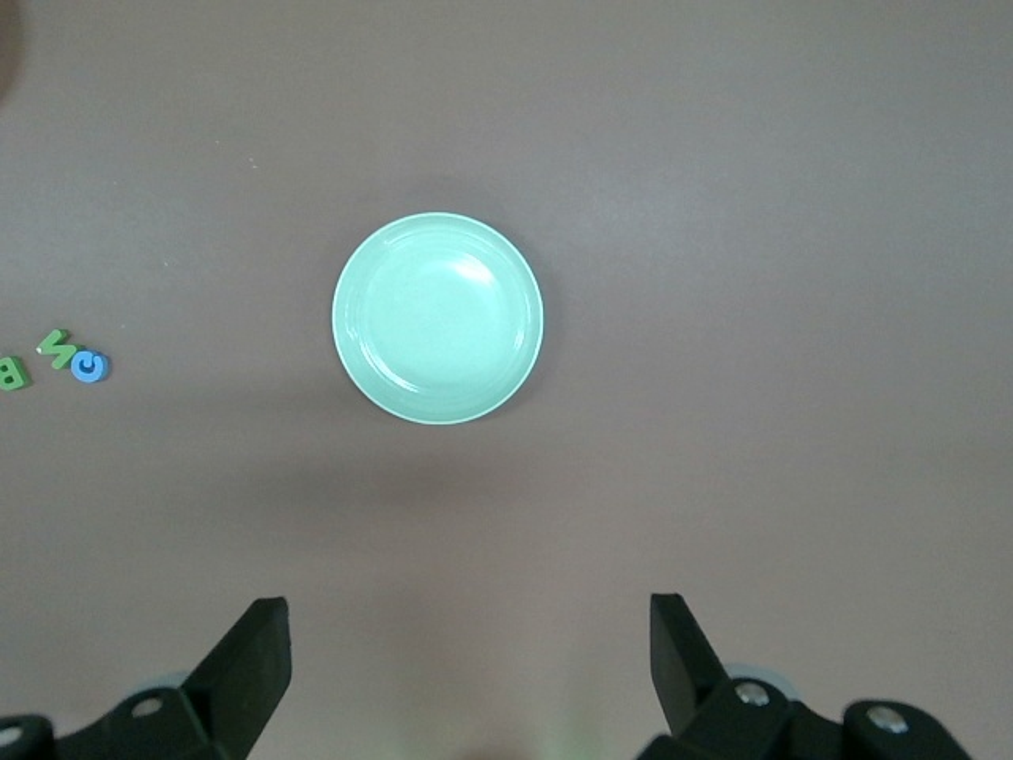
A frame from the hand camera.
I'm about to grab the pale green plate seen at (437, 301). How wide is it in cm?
19.7
